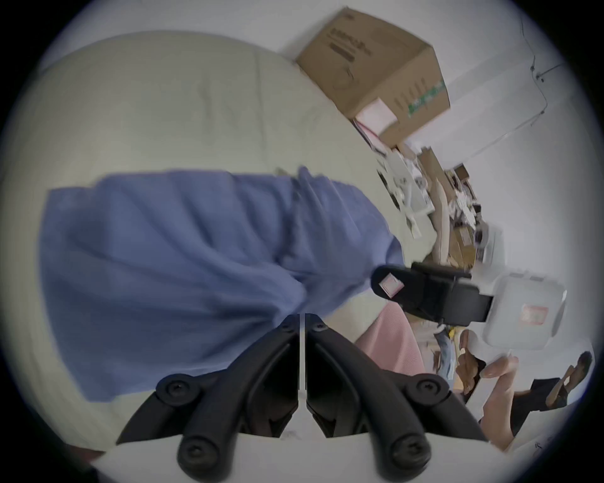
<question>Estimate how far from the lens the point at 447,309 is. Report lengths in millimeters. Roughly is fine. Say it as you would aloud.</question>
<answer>One hundred twenty-six millimetres.</answer>
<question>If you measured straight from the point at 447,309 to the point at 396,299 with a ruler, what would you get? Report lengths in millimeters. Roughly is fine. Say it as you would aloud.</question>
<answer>Fifty-five millimetres.</answer>
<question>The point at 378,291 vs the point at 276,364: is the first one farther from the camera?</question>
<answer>Yes.</answer>
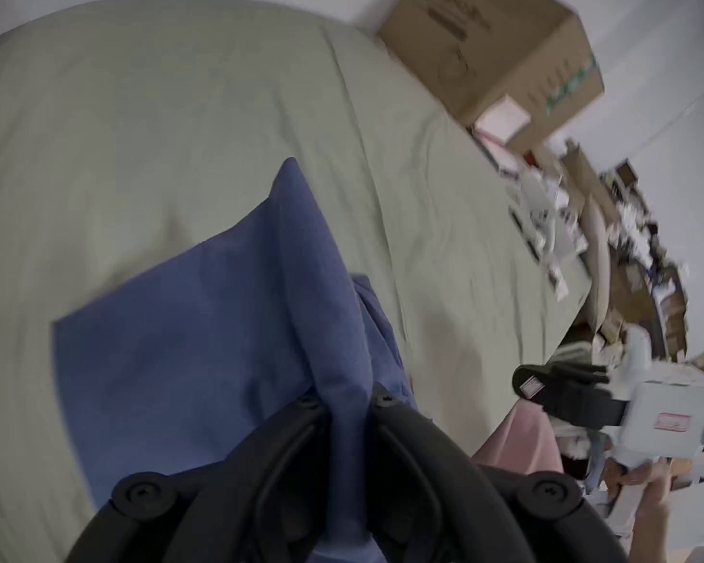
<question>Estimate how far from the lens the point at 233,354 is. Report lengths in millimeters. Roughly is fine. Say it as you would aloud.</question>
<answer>One hundred eighty-six millimetres.</answer>
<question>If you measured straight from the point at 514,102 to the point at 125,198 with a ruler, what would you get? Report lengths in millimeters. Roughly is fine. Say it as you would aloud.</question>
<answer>Eight hundred ninety-seven millimetres.</answer>
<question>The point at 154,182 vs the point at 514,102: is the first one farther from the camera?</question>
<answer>No.</answer>
